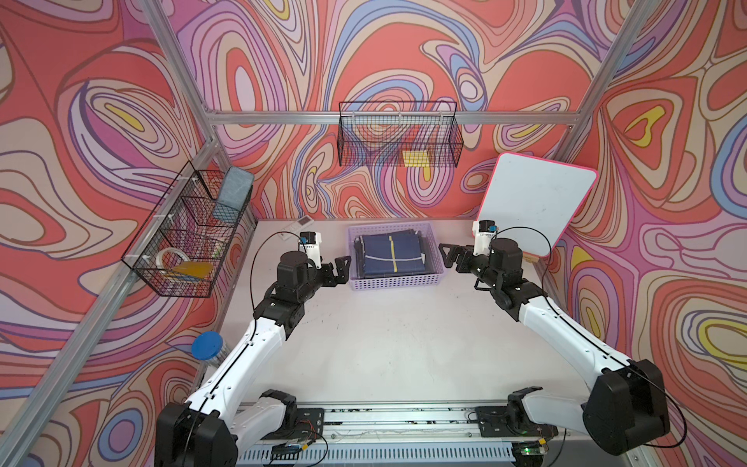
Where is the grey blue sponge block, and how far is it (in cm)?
(237, 184), 82.2 cm
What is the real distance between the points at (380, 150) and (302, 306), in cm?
66.1
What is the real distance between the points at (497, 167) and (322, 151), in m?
0.597
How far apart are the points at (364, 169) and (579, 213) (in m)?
0.748
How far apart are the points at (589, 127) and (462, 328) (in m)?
0.750
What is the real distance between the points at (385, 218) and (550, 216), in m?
0.624
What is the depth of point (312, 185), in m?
1.137
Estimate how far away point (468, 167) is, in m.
1.089
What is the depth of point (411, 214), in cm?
125.2
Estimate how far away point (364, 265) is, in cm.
100.1
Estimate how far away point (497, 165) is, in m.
0.905
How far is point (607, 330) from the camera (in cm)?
83.1
